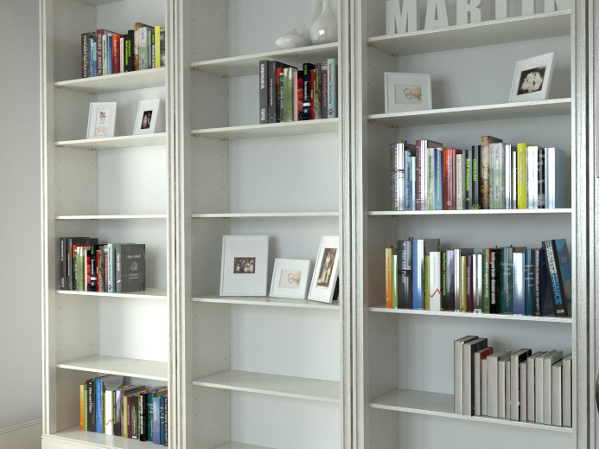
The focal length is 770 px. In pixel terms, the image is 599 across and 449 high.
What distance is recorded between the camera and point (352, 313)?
3.25 metres

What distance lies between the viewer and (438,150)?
3100 mm

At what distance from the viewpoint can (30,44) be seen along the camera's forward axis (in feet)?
15.3

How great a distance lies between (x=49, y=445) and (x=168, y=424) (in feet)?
2.89

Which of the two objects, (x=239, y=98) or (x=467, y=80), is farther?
(x=239, y=98)

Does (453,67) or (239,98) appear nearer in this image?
(453,67)

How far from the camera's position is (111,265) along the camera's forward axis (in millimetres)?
4118

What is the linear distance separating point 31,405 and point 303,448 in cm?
183

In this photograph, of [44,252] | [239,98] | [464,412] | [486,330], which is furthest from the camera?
[44,252]

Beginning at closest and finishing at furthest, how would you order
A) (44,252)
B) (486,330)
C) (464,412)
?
1. (464,412)
2. (486,330)
3. (44,252)

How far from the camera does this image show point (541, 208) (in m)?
2.85

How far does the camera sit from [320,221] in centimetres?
376

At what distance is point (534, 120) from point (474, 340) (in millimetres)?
955

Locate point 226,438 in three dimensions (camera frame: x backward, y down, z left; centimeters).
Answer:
(-403, 112, 38)

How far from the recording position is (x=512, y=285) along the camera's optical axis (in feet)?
9.68

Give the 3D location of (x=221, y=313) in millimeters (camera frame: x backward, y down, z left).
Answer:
(-4000, 462, 402)

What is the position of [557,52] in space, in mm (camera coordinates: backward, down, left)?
(-3136, -713, -1068)

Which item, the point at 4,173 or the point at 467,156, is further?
the point at 4,173

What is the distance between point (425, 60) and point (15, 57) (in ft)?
8.26

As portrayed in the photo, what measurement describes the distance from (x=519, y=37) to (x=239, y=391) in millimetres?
2233

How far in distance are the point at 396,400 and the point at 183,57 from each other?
1.90 m

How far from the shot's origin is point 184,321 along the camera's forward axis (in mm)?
3727

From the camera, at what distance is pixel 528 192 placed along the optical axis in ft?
9.57
